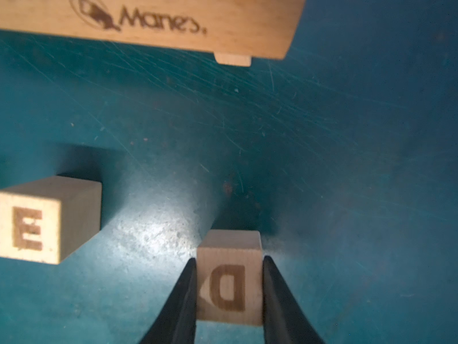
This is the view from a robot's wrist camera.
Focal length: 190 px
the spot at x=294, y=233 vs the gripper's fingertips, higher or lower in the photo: Higher.
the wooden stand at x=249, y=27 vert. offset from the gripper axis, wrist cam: 3.8 in up.
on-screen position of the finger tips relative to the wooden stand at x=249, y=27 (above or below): Below.
